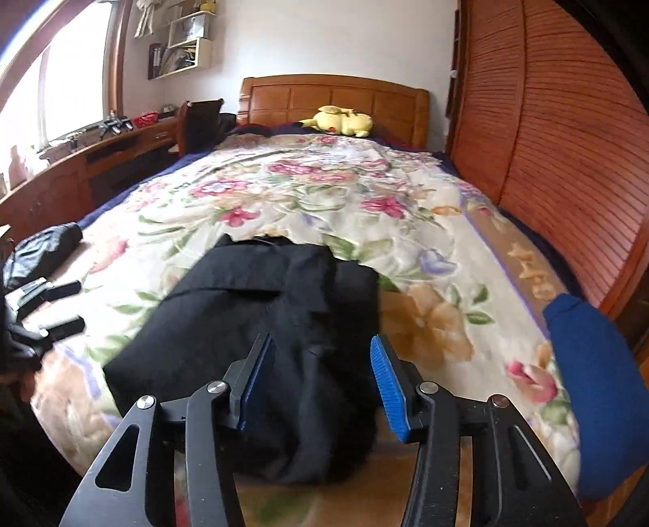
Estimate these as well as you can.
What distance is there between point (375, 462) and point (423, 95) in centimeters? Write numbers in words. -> two hundred two centimetres
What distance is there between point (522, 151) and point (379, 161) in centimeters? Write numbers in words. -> seventy centimetres
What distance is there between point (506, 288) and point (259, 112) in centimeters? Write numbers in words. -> one hundred ninety centimetres
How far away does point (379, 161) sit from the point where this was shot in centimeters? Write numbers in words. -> one hundred sixteen centimetres
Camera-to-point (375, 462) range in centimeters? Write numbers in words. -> twenty centimetres
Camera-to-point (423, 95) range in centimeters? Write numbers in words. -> one hundred thirty-nine centimetres
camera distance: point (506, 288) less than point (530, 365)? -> no
